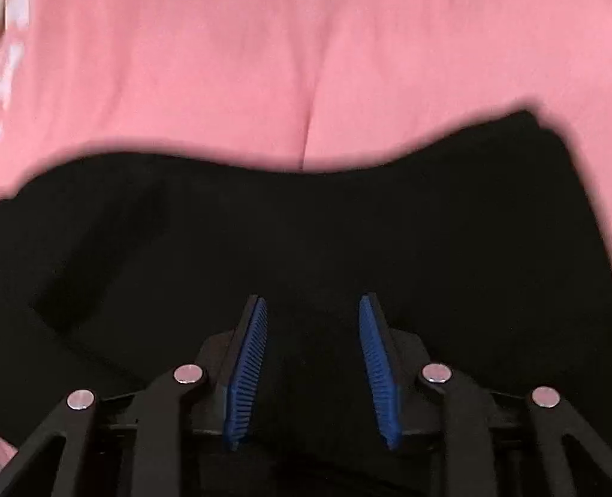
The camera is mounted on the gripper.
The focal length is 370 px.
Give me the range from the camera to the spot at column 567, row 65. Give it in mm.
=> 211 mm
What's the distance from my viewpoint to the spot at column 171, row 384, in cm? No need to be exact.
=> 8 cm
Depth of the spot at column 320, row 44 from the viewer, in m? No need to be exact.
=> 0.34 m
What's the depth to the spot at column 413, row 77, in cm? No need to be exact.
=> 26 cm
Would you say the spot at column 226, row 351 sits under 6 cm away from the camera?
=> No
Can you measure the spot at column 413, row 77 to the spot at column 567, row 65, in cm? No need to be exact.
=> 13 cm
